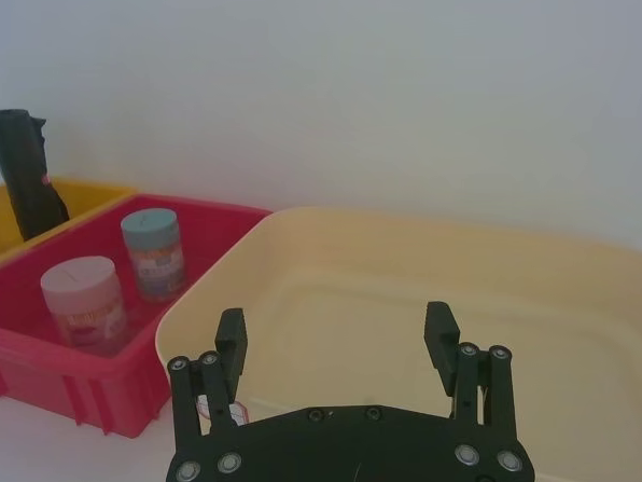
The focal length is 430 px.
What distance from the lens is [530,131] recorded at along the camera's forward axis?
36.6 centimetres

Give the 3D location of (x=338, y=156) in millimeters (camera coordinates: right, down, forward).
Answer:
(18, -85, 429)

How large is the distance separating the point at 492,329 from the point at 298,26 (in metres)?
0.324

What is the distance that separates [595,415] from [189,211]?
400 mm

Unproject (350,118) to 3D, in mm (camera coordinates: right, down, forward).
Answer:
(28, -119, 408)

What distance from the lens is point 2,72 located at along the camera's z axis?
509mm

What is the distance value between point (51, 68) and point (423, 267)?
1.569 ft

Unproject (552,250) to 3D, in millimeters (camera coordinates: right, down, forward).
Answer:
(200, 8, 365)

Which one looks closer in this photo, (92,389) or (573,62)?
(92,389)

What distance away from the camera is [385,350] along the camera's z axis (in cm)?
35.2

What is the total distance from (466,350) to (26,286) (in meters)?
0.365

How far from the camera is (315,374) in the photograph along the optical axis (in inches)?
13.06

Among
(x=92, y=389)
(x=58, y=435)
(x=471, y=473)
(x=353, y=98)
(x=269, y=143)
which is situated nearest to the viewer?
(x=471, y=473)

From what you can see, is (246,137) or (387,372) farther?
(246,137)

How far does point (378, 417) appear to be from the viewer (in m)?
0.114

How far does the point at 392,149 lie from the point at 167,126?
255mm

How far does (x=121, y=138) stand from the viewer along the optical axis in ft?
1.648

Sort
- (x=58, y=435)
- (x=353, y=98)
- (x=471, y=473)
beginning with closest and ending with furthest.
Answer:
(x=471, y=473)
(x=58, y=435)
(x=353, y=98)

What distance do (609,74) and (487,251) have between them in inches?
6.60

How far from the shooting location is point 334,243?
0.430 metres

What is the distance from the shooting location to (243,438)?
0.109 m

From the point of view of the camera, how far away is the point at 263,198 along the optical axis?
478mm

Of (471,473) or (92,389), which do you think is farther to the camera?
(92,389)
